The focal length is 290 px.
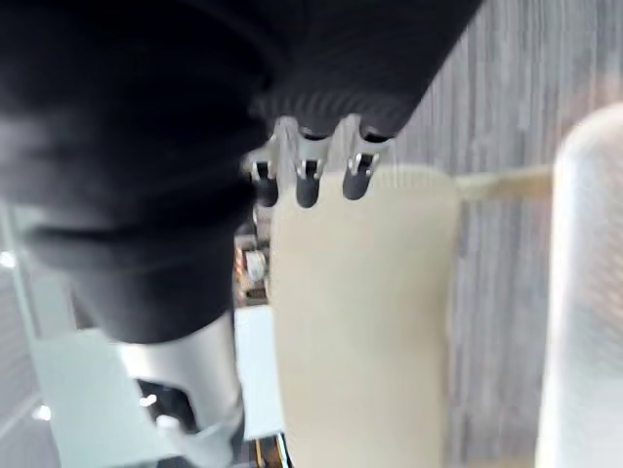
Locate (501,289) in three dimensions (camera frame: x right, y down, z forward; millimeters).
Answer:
(578, 170, 912)

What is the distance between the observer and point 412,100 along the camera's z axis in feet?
0.26

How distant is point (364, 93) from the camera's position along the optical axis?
73mm

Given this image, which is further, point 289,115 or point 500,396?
point 500,396

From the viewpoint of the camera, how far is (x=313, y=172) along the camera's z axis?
6.24 inches

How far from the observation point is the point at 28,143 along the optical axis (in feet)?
0.13

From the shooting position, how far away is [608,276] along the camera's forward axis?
0.22 meters

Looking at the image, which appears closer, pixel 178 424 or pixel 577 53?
pixel 178 424

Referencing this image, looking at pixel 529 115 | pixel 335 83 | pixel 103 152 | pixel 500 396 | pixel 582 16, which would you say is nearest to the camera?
pixel 103 152

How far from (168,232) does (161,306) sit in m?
0.01

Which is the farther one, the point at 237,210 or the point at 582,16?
the point at 582,16

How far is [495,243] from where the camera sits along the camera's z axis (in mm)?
918

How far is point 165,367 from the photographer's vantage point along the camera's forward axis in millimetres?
61

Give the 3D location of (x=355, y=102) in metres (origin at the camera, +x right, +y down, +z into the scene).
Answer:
(0.011, -0.033, 0.076)

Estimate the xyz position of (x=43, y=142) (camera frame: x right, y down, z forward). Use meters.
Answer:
(-0.037, -0.013, 0.041)

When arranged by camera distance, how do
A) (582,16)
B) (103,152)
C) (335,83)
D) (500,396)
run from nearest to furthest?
(103,152), (335,83), (582,16), (500,396)

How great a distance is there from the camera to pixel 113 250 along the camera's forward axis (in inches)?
1.91

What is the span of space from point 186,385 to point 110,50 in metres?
0.06

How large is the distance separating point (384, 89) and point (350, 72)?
0.01 m

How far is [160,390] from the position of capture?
2.47 inches

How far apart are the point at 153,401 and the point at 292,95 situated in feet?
0.25

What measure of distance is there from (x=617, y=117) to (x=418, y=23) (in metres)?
0.25

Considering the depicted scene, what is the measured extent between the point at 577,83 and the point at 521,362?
2.398 feet
